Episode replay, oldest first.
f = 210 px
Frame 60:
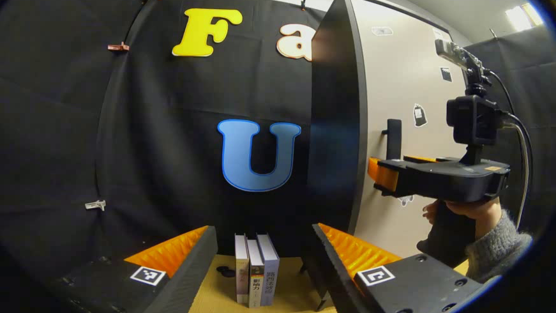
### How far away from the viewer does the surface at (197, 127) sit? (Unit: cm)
about 68.9cm

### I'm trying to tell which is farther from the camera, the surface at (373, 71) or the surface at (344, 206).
the surface at (344, 206)

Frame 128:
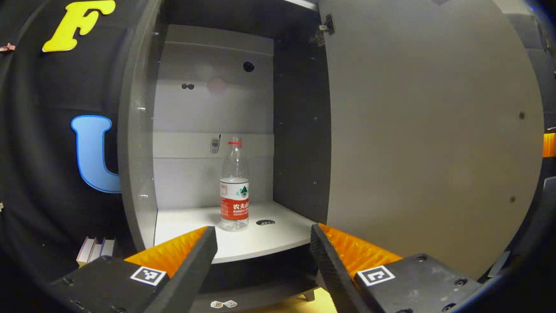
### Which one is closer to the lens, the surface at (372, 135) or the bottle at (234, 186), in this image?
the surface at (372, 135)

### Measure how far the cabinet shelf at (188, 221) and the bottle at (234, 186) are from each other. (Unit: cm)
about 17.3cm

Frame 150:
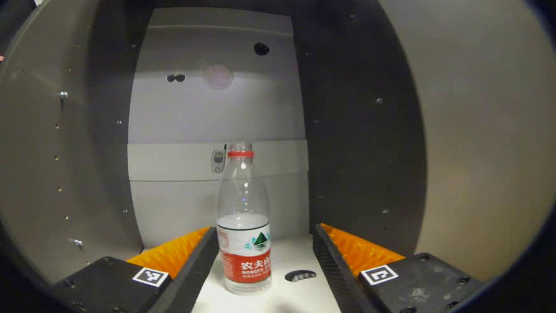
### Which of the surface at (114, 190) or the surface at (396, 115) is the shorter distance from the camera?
the surface at (396, 115)

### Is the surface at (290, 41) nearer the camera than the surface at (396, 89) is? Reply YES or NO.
NO

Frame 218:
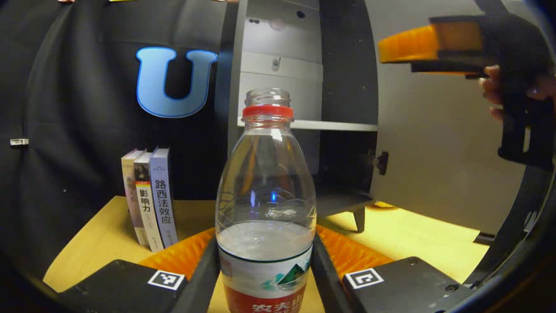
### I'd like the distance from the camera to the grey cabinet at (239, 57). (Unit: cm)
about 28.8cm

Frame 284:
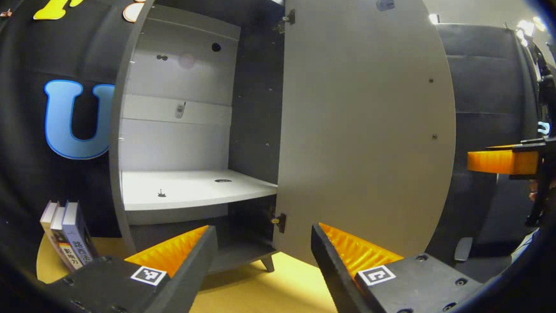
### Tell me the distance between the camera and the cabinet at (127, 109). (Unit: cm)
about 45.0cm

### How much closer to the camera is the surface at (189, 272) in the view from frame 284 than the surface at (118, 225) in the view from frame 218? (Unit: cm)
32.9cm

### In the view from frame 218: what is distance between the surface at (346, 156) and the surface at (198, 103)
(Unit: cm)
about 53.5cm

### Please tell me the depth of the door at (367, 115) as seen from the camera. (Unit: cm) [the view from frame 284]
about 32.8cm

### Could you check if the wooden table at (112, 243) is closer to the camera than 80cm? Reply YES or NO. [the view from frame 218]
YES

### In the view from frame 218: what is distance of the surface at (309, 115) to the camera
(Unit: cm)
about 69.7cm

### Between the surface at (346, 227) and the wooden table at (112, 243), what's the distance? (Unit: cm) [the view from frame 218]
about 65.3cm

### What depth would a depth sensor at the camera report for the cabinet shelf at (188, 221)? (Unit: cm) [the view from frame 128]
about 44.8cm

